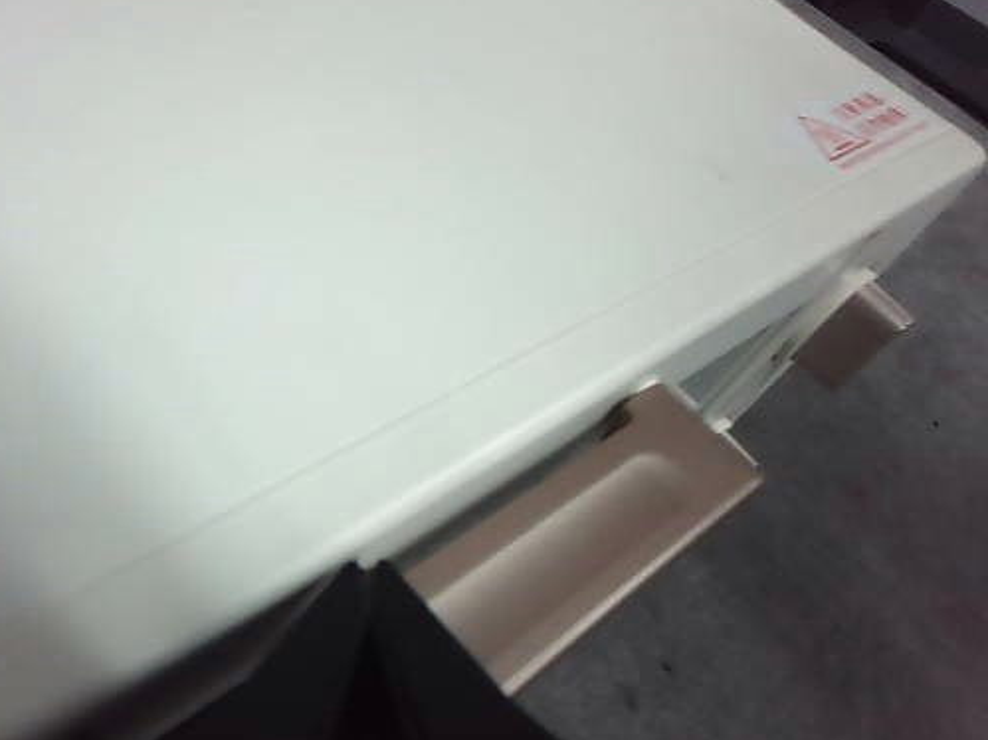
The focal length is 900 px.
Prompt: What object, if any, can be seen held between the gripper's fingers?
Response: Nothing visible

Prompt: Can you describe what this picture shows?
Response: A dark gripper is next to a white, cabinet-like piece of furniture with a red warning sticker on top and brownish parts sticking out from its side, above a dark grey floor.

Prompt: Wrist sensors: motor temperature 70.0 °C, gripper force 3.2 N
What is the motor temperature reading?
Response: 70.0 °C

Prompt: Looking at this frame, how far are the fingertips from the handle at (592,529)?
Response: 43 mm

